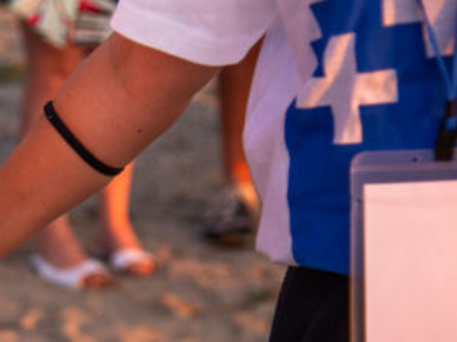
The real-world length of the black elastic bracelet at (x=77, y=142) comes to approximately 7 cm.
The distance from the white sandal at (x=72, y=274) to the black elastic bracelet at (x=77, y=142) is 215 cm.
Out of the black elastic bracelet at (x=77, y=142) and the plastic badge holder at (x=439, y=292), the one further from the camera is the black elastic bracelet.
